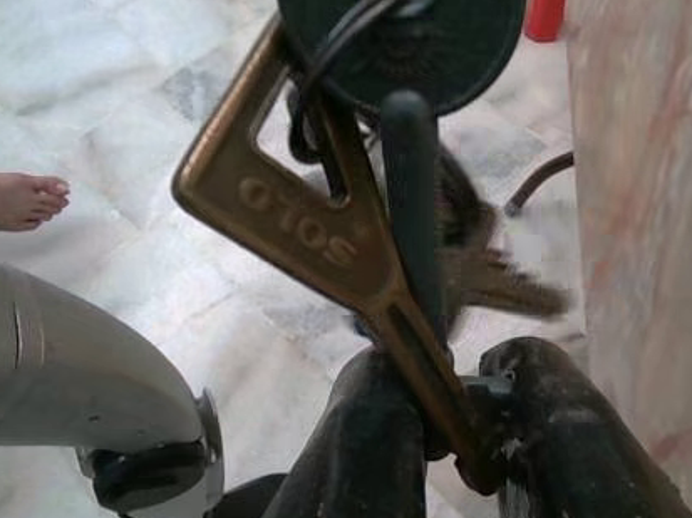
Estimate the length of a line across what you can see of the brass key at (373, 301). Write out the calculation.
Physical span ≈ 5.2 cm
Edge pixels: (222, 103), (495, 461)
Apparent span = √((495 - 222)² + (461 - 103)²) = 450 px
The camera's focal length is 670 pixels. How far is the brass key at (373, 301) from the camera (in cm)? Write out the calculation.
Depth = focal length · physical span / apparent span = 670 · 5.2 / 450 = 7.7 cm
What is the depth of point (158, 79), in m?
1.164
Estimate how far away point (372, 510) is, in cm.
6.1
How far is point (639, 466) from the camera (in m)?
0.067
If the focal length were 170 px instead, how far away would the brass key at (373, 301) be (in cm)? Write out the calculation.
Depth = focal length · physical span / apparent span = 170 · 5.2 / 450 = 2.0 cm
